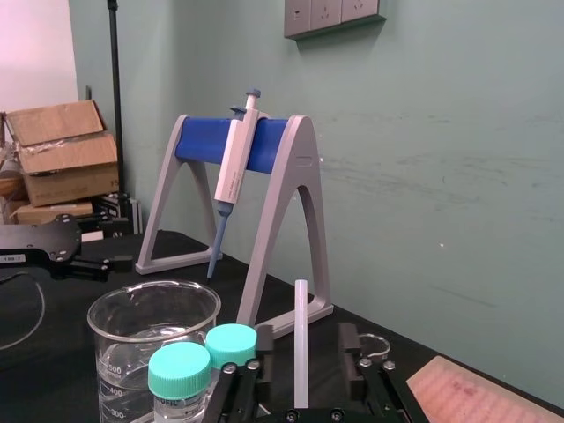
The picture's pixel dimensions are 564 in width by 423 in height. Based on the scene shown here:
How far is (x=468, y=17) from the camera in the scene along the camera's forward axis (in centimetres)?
57.8

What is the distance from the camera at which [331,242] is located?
0.856 m

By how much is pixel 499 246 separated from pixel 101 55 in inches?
81.96

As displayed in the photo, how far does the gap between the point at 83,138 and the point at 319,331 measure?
161.7 centimetres

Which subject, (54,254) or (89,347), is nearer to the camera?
(54,254)

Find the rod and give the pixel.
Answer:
(300, 345)

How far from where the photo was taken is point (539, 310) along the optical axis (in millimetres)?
559

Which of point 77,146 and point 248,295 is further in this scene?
point 77,146

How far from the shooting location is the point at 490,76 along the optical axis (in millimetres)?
566

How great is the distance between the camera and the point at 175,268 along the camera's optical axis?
0.629 m

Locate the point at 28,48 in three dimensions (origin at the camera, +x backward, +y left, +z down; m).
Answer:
(-2.088, 1.559, -1.022)

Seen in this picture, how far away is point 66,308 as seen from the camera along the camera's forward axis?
0.469m

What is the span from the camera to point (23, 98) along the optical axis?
213.6cm

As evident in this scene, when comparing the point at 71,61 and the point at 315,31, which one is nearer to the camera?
the point at 315,31

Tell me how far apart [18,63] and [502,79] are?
8.482 feet

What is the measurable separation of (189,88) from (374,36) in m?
0.749

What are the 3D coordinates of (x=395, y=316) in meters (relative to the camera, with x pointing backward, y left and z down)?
(-0.753, -0.238, 0.217)

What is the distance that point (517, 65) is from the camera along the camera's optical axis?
0.538 m
